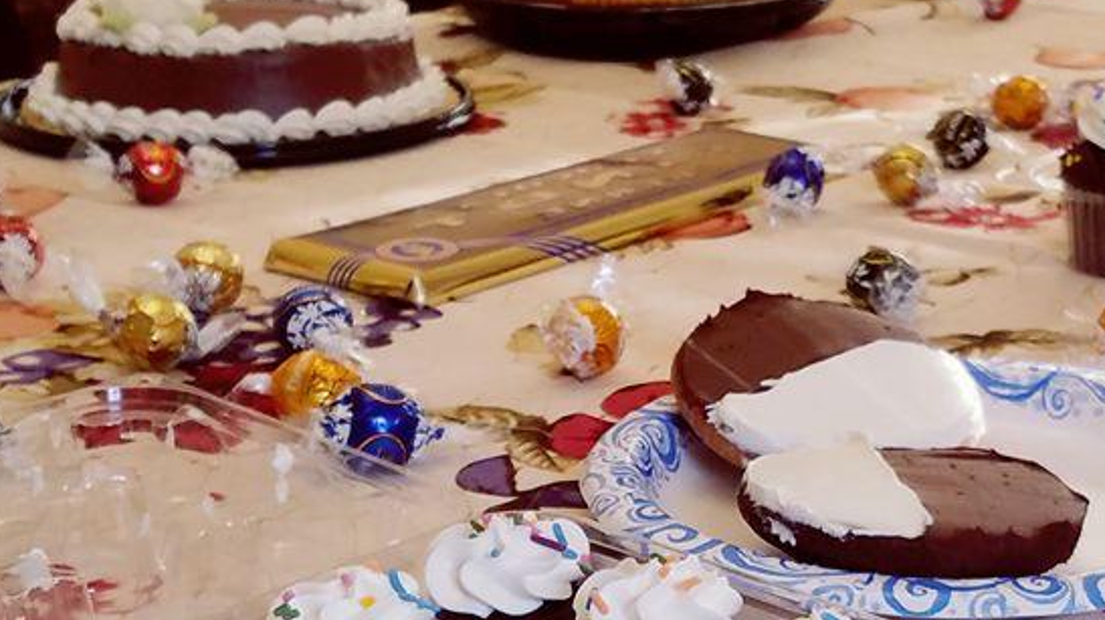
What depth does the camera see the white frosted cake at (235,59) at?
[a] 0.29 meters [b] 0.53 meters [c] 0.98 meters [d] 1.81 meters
d
